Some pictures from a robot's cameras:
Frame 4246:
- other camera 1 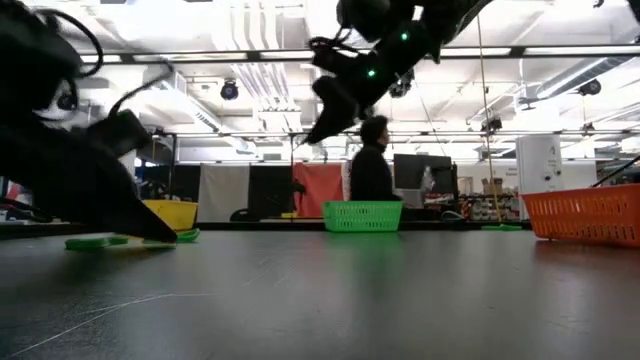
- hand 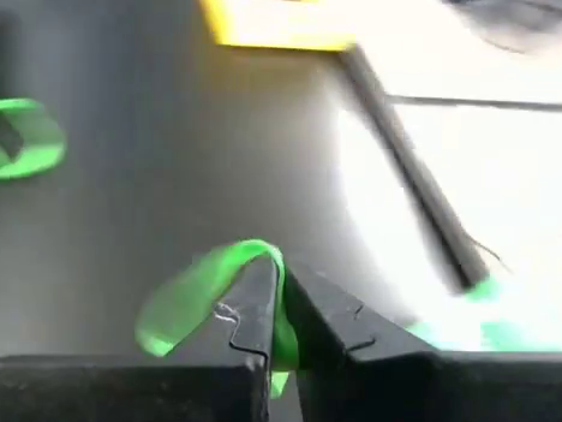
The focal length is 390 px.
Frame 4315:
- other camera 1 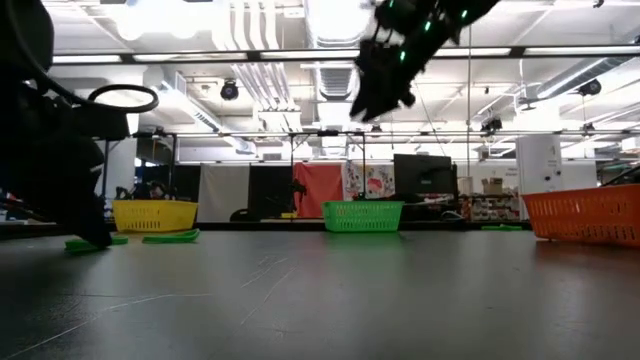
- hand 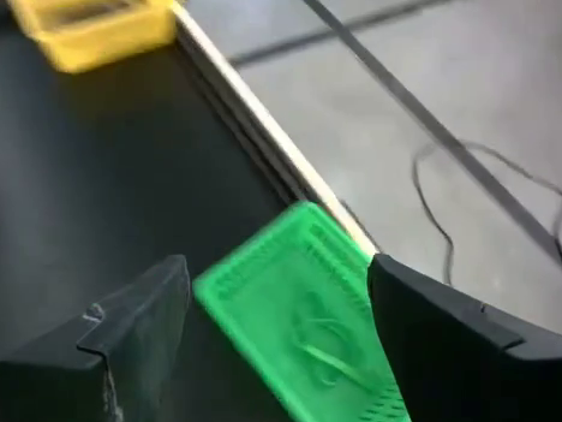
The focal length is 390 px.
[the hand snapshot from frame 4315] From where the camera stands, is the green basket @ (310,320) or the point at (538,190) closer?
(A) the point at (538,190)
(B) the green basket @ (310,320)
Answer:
(B)
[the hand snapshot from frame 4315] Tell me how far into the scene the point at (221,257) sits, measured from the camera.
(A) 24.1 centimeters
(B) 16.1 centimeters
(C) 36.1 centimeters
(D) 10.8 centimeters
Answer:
(C)
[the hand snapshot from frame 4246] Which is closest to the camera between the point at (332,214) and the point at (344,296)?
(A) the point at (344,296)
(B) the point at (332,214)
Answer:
(A)
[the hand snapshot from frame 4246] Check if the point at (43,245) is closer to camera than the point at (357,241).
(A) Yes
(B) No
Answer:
(A)
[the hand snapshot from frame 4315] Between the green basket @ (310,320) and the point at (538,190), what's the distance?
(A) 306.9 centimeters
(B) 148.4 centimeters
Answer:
(B)
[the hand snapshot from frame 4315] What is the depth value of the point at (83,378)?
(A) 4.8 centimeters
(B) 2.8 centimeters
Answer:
(A)
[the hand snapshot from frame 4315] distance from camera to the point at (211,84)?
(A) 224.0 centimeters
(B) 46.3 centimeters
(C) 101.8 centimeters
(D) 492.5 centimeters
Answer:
(B)
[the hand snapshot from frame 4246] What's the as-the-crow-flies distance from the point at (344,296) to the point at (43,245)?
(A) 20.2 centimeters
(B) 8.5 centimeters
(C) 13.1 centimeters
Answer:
(A)
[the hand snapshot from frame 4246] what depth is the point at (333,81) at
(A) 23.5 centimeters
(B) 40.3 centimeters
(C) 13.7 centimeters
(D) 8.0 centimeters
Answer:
(B)
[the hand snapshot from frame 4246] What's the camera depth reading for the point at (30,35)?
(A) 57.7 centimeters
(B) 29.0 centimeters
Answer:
(B)
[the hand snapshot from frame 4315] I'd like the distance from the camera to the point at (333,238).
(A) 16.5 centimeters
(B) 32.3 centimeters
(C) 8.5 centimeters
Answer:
(B)
